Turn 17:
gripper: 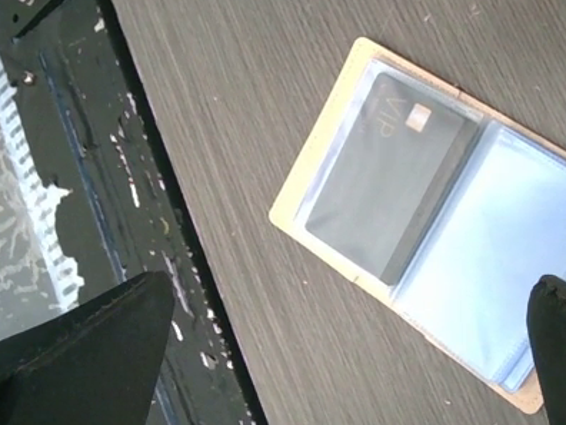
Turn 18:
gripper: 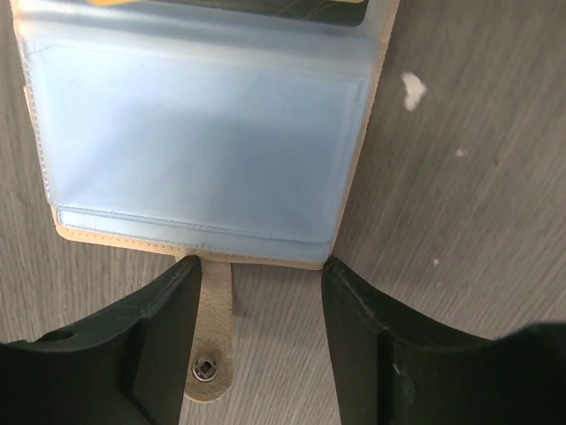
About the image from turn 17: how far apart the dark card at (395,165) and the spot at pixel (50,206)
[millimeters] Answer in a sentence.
I'd say 262 mm.
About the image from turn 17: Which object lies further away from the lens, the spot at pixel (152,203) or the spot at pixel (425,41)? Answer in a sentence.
The spot at pixel (152,203) is more distant.
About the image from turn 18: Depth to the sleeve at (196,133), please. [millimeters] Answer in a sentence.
The depth is 113 mm.
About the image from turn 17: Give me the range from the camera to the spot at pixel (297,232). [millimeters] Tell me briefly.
Looks like 311 mm.
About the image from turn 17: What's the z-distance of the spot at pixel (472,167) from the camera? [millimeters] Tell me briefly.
Maybe 258 mm.
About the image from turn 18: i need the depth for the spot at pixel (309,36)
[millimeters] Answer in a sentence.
Its depth is about 101 mm.
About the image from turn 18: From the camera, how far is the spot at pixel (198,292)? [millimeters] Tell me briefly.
Approximately 134 mm.
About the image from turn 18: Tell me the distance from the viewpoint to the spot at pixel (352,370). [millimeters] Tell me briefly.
About 93 mm.
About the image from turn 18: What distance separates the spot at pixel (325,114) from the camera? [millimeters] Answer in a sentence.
I'd estimate 110 mm.
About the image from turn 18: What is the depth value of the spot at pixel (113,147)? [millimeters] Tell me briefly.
Close to 115 mm.
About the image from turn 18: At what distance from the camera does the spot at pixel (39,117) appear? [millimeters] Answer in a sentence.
That's 110 mm.
